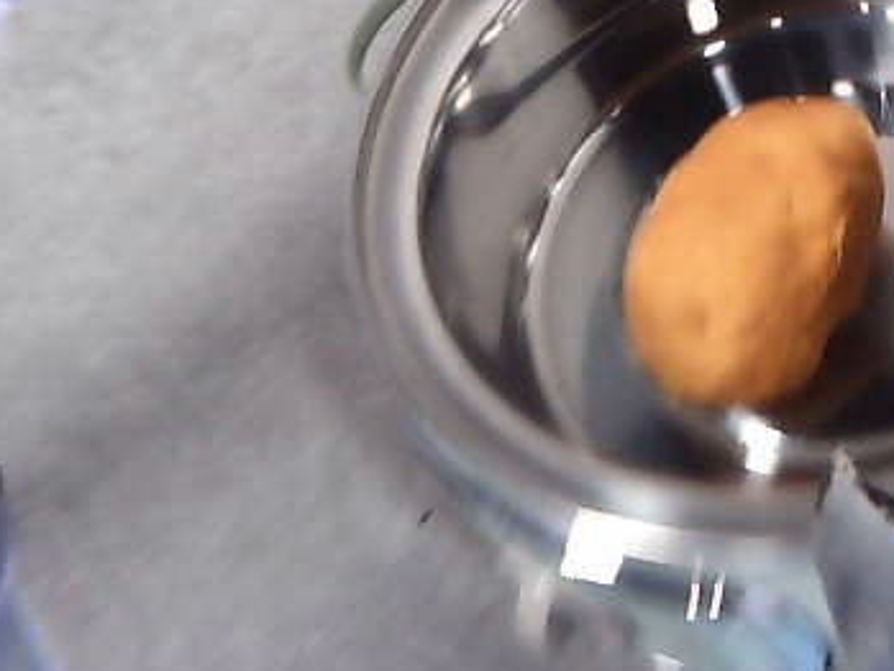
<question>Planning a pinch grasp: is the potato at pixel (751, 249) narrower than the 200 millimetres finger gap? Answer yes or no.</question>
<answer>yes</answer>
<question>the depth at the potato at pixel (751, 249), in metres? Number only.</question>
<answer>0.310</answer>
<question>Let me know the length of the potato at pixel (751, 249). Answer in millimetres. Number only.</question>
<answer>95</answer>
